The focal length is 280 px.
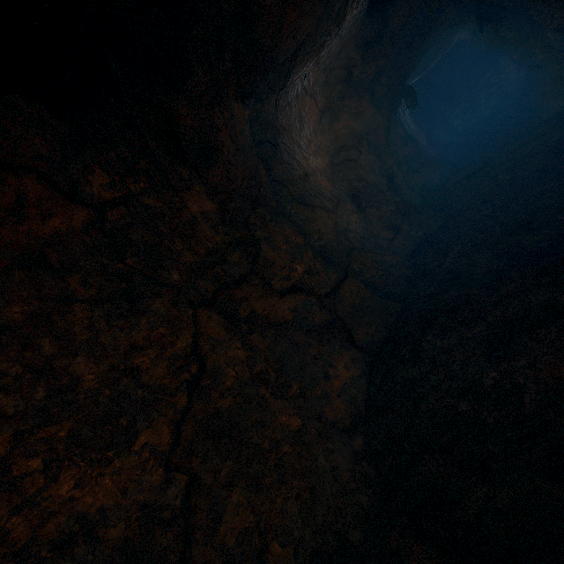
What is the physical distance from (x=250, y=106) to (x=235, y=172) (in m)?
1.33

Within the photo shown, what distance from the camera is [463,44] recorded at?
16.8 meters

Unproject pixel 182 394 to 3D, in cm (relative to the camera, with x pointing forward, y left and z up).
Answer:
(296, 104, -118)

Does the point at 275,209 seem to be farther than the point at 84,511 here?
Yes

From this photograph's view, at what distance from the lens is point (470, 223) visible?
6773mm

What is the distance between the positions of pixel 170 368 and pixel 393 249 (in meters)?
6.09

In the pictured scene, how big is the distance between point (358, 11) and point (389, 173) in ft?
18.9

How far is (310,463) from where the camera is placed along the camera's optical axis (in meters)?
2.78

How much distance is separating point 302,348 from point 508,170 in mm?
8284

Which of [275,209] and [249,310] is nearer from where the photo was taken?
[249,310]

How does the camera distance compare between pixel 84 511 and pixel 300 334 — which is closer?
pixel 84 511

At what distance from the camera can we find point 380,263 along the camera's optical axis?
6.04m

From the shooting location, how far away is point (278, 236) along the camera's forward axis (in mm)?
4766

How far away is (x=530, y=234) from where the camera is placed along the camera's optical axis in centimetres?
443

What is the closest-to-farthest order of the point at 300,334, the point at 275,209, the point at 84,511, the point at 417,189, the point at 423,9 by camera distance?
the point at 84,511 → the point at 300,334 → the point at 275,209 → the point at 423,9 → the point at 417,189

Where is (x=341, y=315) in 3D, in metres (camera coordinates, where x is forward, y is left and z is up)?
(4.74, -1.00, -0.56)

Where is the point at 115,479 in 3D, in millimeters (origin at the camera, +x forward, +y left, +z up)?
(2553, 1504, -1791)

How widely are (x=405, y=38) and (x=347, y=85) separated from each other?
245cm

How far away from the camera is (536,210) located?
16.5 feet

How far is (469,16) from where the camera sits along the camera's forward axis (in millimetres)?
8984

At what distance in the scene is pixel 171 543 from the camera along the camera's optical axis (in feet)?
8.09

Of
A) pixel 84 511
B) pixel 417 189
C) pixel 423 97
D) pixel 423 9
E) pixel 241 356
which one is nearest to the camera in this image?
pixel 84 511

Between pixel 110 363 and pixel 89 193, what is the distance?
1.73 metres
